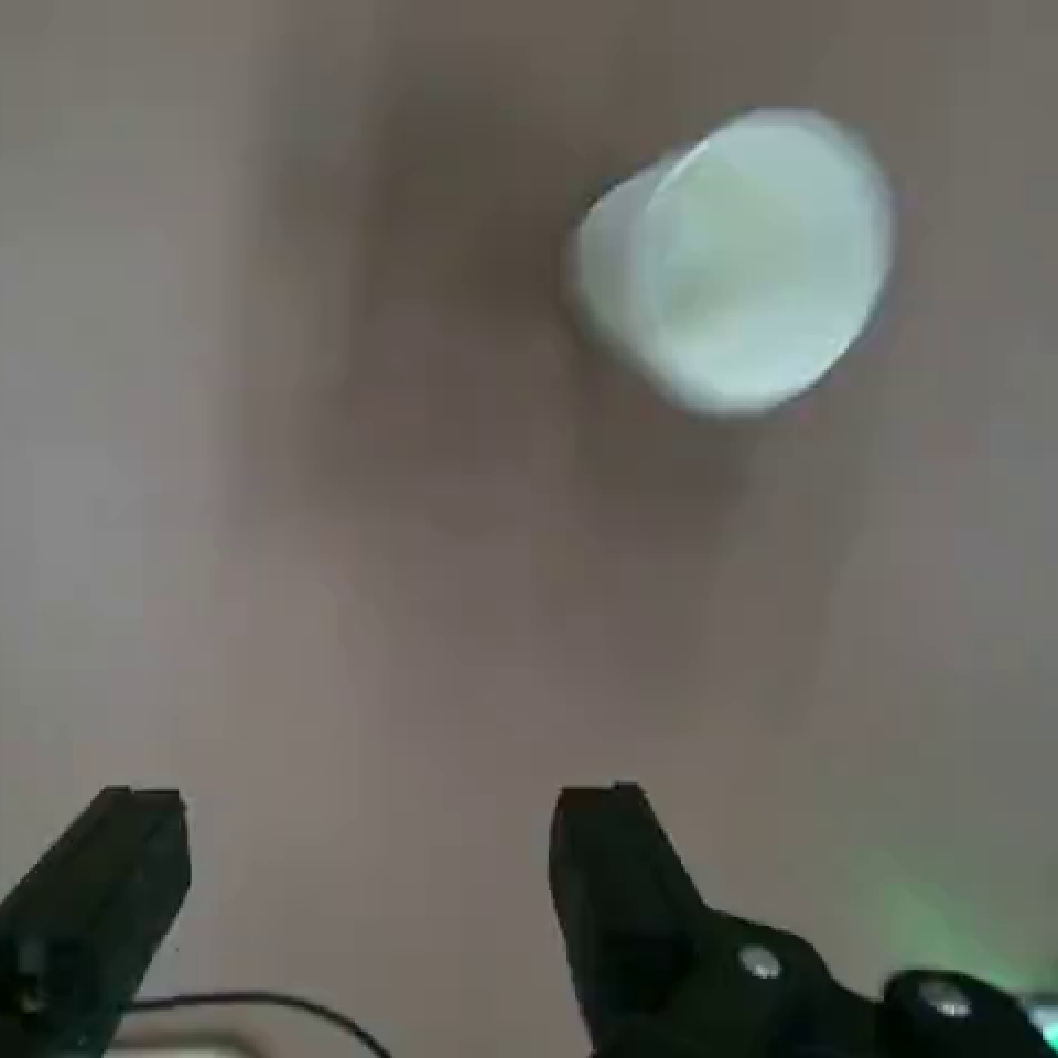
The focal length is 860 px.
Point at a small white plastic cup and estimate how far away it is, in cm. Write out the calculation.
Pixel: (735, 261)
Edges: (681, 153), (813, 384)
Size in the image = √((813 - 681)² + (384 - 153)²) = 266 px
True size ≈ 7.8 cm
Distance = focal length × true size / size in the image = 860 × 7.8 / 266 = 25.2 cm
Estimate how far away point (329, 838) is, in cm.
37.0
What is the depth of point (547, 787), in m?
0.38
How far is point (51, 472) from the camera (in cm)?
30.1
